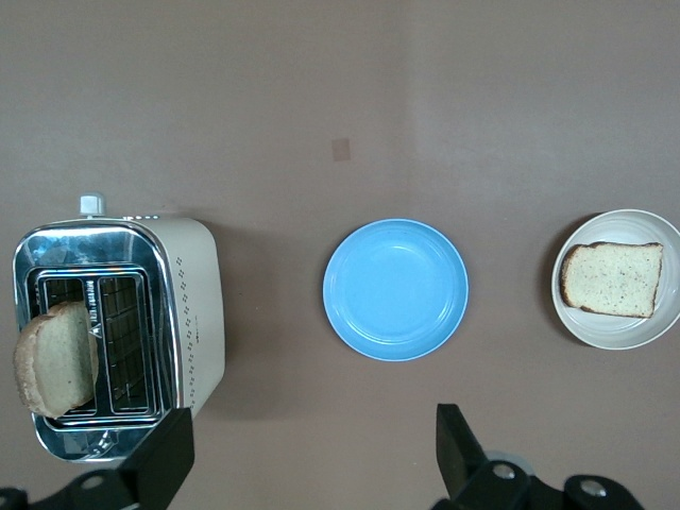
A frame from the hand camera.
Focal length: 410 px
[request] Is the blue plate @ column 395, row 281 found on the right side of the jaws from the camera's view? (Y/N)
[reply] Y
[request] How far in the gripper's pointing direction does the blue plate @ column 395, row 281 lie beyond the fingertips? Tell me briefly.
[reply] 0.412 m ahead.
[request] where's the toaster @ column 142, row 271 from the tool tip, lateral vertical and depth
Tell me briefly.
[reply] Looks like 0.183 m left, 0.031 m up and 0.233 m forward.
